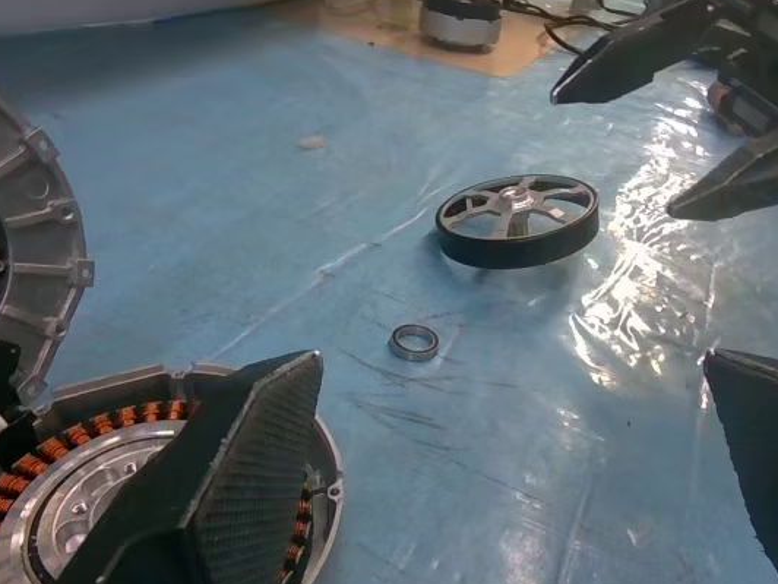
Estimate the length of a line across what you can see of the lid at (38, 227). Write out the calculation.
Actual size ≈ 6.7 cm
Opposite edges: (38, 129), (38, 392)
Size in the image = 392 - 129 = 263 px
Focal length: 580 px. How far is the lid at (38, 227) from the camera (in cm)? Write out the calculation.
Depth = focal length × actual size / size in the image = 580 × 6.7 / 263 = 14.8 cm
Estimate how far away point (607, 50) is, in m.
0.224
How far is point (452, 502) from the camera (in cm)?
17.9
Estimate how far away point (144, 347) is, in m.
0.212
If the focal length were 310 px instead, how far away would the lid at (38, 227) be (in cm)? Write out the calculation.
Depth = focal length × actual size / size in the image = 310 × 6.7 / 263 = 7.9 cm
